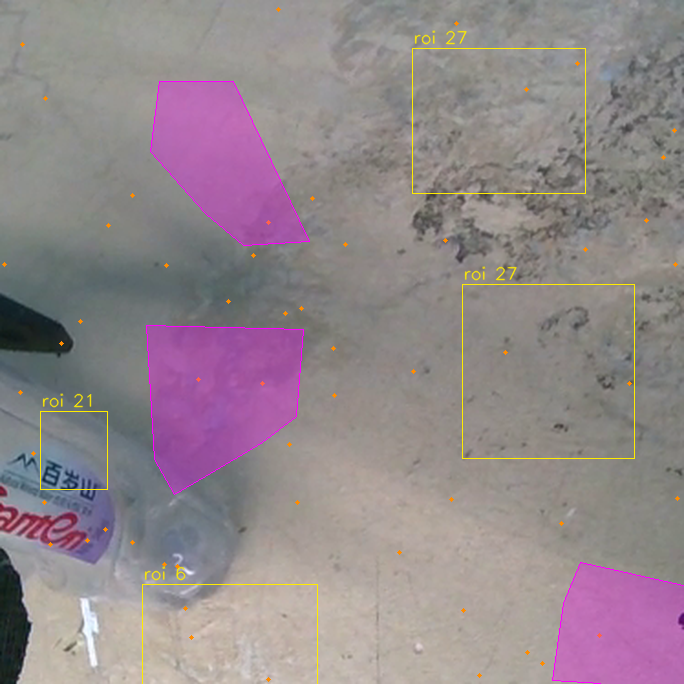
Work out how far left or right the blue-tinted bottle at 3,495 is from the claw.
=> My estimate is 3.7 inches to the left.
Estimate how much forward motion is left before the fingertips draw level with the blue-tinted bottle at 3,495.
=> Around 3.1 inches forward.
